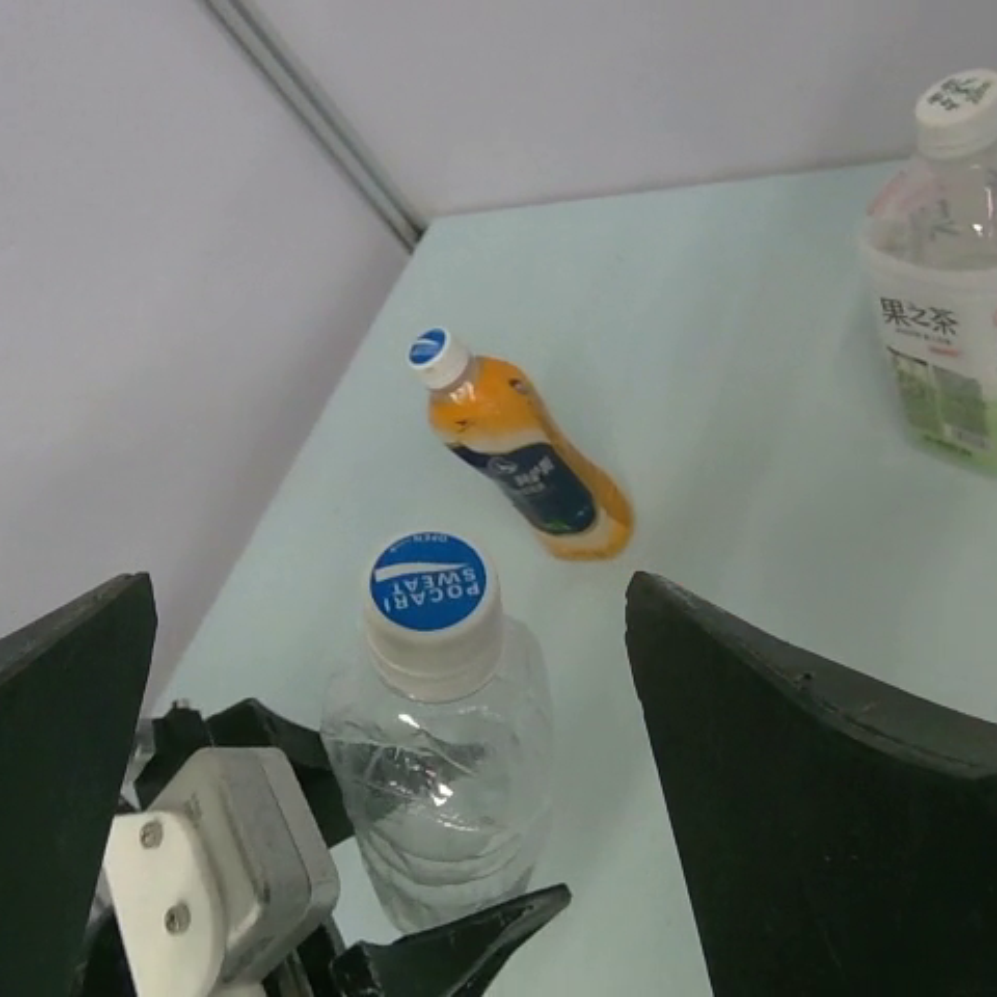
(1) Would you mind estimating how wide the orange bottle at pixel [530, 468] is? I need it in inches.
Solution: 2.1 inches wide.
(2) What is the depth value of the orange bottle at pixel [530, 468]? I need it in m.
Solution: Around 0.490 metres.
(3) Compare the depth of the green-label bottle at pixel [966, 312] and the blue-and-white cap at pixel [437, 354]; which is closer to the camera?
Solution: The green-label bottle is closer to the camera.
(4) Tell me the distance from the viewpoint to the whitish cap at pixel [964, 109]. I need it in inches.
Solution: The camera is 12.2 inches from the whitish cap at pixel [964, 109].
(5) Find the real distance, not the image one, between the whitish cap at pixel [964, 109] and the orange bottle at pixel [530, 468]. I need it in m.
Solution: That's roughly 0.262 metres.
